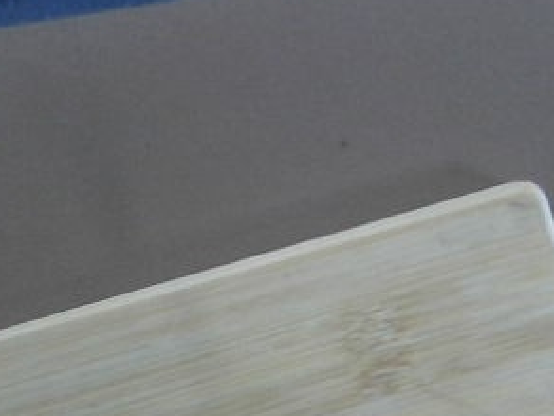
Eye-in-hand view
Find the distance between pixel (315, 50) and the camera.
Approximately 198 millimeters
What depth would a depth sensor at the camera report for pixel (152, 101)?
Approximately 196 millimeters
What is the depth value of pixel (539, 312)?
Approximately 184 millimeters
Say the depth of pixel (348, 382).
Approximately 181 millimeters
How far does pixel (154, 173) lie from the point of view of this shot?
Approximately 194 millimeters
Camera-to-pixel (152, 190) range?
Approximately 194 millimeters
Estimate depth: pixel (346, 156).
Approximately 197 millimeters
